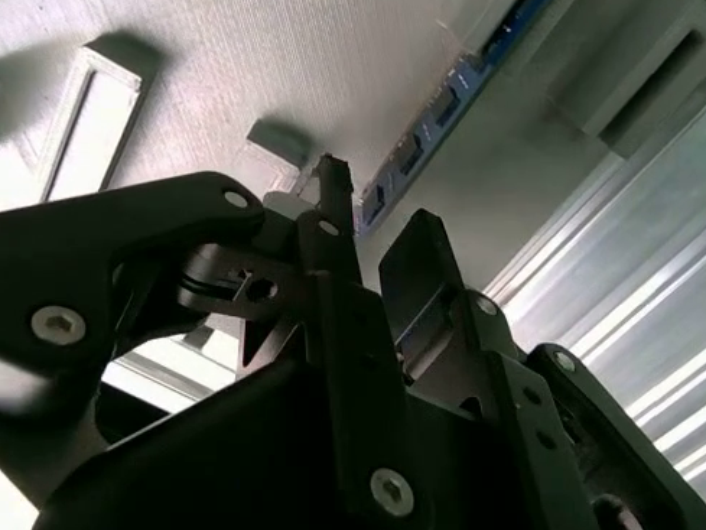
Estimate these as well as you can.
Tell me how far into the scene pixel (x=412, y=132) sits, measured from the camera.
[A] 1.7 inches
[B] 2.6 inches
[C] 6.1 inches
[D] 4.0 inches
C
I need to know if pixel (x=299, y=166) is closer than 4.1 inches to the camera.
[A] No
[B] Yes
A
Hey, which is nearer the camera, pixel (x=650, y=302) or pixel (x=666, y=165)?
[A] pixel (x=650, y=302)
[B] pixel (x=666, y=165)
B
